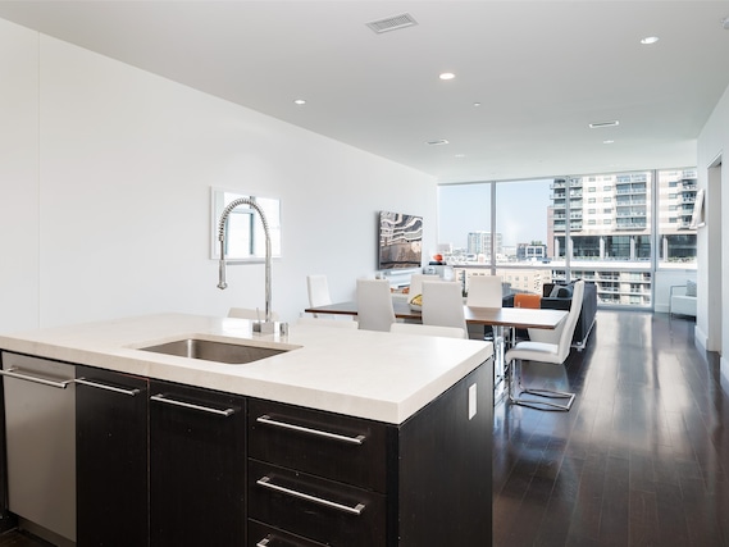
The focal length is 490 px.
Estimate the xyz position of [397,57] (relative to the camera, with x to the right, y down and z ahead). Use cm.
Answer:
(27, -178, 402)

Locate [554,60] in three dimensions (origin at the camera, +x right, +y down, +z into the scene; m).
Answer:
(1.59, -1.78, 4.11)

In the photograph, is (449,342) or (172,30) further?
(172,30)

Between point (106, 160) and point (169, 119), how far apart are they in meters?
0.81

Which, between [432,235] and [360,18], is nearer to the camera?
[360,18]

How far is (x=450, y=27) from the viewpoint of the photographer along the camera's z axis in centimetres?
348

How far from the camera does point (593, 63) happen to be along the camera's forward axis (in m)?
4.17

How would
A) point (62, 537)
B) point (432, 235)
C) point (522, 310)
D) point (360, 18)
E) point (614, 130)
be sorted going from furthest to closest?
point (432, 235) → point (614, 130) → point (522, 310) → point (360, 18) → point (62, 537)

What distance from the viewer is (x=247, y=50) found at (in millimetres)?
3924

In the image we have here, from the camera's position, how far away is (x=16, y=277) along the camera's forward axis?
11.4ft

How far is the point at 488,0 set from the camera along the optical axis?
3.11m

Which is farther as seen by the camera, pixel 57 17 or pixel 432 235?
pixel 432 235

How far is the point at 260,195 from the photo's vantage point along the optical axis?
18.7 feet

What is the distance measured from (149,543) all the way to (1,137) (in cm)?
307

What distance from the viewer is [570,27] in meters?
3.48

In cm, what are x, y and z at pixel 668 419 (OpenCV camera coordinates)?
(228, 110, 366)

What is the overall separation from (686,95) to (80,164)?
5.77 metres

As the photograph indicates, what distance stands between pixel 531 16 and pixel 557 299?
379cm

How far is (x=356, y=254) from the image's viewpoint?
7.75 meters

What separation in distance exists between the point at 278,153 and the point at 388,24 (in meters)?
2.85

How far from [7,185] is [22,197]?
121mm

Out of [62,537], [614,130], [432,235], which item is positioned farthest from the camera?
[432,235]

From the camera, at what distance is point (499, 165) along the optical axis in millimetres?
9319
